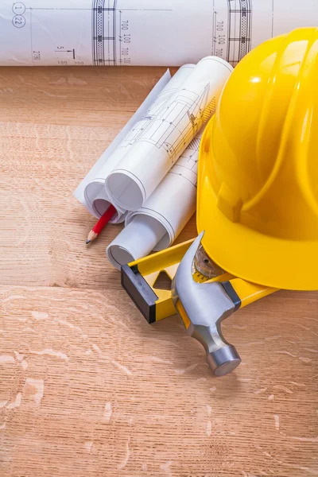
(1) 30 cm wide hole, the claw hammer at (211,308) pass or not
Solution: yes
(2) the red and white pencil at (101,224), width
Roughly is fine.
Solution: 1 cm
(3) i need the depth for the claw hammer at (211,308)
Roughly is fine.
Solution: 76 cm
